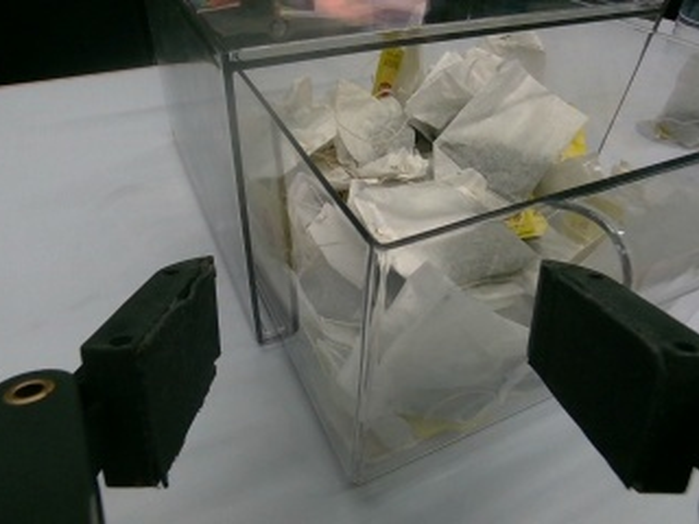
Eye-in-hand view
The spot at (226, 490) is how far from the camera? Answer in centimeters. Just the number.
14.7

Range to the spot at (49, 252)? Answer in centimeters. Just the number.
22.1

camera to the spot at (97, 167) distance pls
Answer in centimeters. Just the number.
27.8

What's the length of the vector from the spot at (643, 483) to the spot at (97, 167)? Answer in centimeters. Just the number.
29.8

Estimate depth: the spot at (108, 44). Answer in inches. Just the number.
56.3

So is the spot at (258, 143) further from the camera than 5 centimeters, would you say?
Yes.

